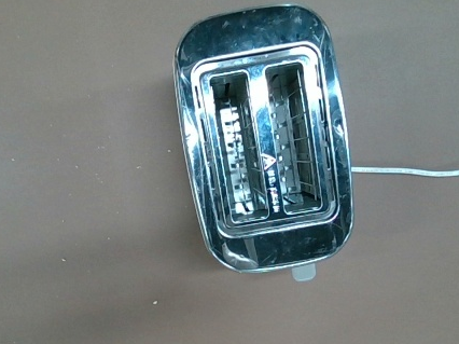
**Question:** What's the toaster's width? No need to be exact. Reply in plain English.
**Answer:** Roughly 15 cm.

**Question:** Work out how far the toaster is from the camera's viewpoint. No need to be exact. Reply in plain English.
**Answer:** 39 cm from the camera.

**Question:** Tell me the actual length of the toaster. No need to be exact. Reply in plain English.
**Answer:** Roughly 24 cm.

